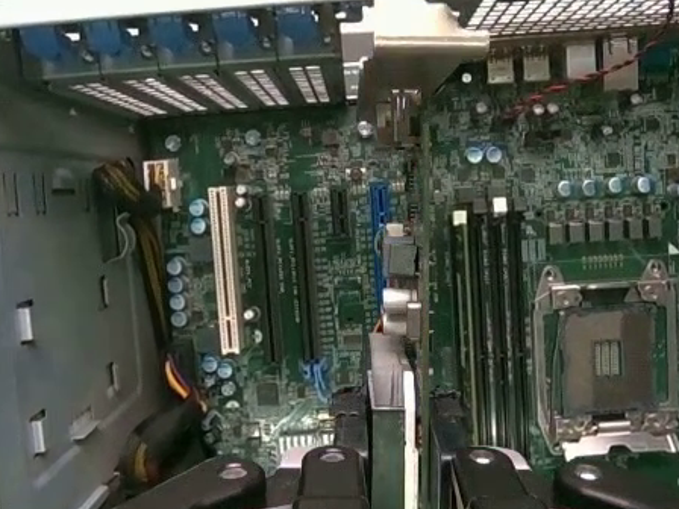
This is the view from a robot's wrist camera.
Q1. How far off is the spot at pixel (205, 167) from whoever took this picture in centimetres? Just the number.
A1. 31.3

Q2. How far does the spot at pixel (655, 502) sit from the spot at pixel (581, 423) in centimetres? Just the number.
A2. 24.3

Q3. Checking: how far is the spot at pixel (205, 167) from the spot at pixel (594, 137) in centimetres? Just the number.
A3. 20.4

Q4. In this picture, how far from the camera is the spot at pixel (594, 137) in centimetres? Just the number.
A4. 30.3

Q5. Which is the far one, the spot at pixel (655, 502) or the spot at pixel (664, 411)?
A5. spot at pixel (664, 411)

